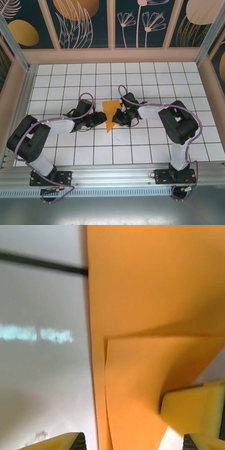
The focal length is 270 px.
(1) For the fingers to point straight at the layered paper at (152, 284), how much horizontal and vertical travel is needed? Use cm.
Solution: 1 to the right; 4 up
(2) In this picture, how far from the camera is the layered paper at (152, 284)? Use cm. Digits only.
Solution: 14
